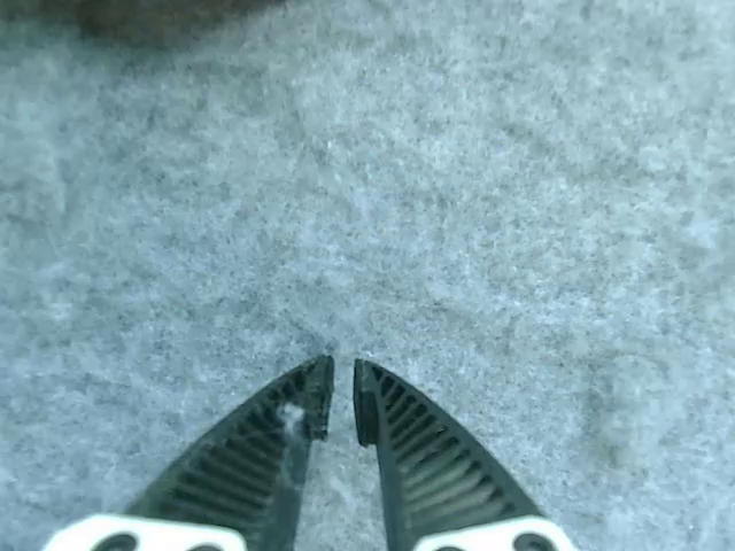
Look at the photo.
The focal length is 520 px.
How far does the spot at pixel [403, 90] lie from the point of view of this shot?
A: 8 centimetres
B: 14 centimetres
B
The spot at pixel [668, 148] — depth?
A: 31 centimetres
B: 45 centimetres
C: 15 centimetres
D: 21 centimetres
C
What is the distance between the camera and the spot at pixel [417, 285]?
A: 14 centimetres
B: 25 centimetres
A
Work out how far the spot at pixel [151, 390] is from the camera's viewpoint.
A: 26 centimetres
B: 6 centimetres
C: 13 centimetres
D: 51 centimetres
C
